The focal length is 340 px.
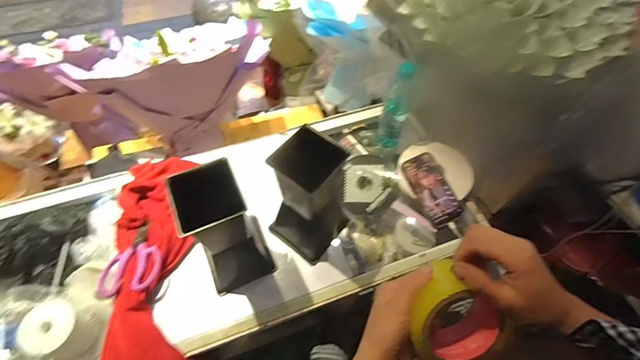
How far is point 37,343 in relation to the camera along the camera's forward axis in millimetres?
608

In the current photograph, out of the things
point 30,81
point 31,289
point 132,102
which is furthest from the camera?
point 30,81

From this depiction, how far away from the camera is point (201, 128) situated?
1168 mm

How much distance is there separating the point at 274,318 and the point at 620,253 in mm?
781

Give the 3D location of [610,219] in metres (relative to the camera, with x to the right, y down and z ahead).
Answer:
(0.655, 0.089, 0.770)

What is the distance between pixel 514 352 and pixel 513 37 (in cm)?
49.6

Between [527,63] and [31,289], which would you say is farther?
[31,289]

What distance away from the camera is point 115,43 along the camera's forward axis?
1.299 metres

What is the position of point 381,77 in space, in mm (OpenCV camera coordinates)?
(185, -305, 1007)

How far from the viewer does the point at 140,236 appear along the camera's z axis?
0.644 meters

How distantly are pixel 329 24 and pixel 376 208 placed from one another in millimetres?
621

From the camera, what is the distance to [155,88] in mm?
884

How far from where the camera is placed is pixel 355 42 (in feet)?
3.382

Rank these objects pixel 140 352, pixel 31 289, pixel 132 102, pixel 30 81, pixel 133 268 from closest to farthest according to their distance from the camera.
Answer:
pixel 140 352 < pixel 133 268 < pixel 31 289 < pixel 132 102 < pixel 30 81

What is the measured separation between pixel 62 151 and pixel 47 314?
1.541 metres

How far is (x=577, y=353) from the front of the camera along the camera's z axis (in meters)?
0.298

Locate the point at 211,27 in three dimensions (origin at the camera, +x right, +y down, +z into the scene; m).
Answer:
(-0.460, -0.645, 1.421)

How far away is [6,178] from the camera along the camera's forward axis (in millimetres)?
1391

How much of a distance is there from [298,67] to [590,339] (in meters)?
1.489

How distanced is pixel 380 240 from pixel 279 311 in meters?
0.332

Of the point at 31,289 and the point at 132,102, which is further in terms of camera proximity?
the point at 132,102

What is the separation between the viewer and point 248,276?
2.028 ft

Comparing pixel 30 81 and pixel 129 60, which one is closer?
pixel 129 60
